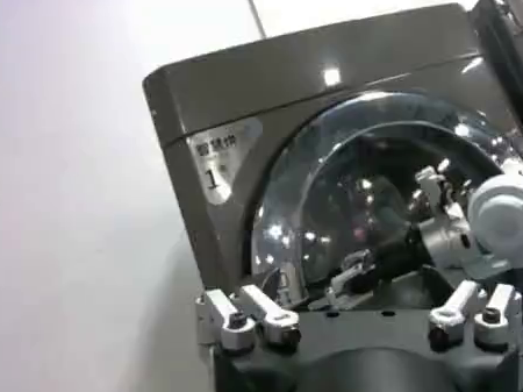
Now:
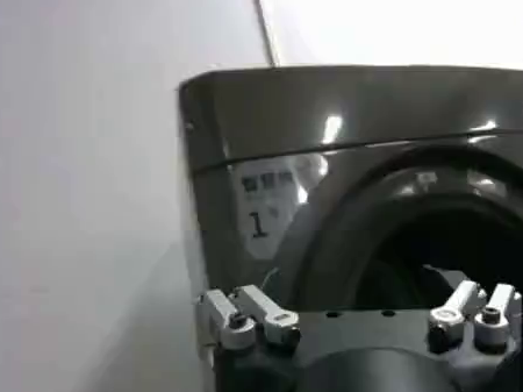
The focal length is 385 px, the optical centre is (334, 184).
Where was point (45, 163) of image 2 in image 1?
[56, 153]
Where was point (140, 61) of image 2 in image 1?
[120, 47]
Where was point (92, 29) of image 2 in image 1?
[72, 24]
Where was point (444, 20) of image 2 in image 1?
out of view
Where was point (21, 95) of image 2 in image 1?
[24, 96]
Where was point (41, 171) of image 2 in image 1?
[53, 160]
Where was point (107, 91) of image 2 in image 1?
[96, 80]
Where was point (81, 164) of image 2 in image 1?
[86, 149]
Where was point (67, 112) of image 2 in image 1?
[65, 105]
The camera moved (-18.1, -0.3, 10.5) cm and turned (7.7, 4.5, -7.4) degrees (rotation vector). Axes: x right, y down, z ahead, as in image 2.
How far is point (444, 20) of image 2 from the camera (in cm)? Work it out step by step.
Match in image 1: out of view, so can't triangulate
Depth by eye ≈ 189.6 cm
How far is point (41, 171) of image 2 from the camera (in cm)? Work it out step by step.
Match in image 1: (53, 160)
Lens distortion: small
Without the rotation = (53, 160) rotated by (-7.7, -4.5, 7.4) degrees = (8, 172)
Parallax in x = 8 - 41 = -33 px
Pixels from centre = 8 - 334 = -326 px
Depth = (focal length · move right - pixels from centre · move ahead) / parallax = (385 · (-18.1) - (-326) · 10.5) / (-33) = (-6968.5 - (-3423)) / (-33) = -3545.5 / (-33) = 107.4 cm
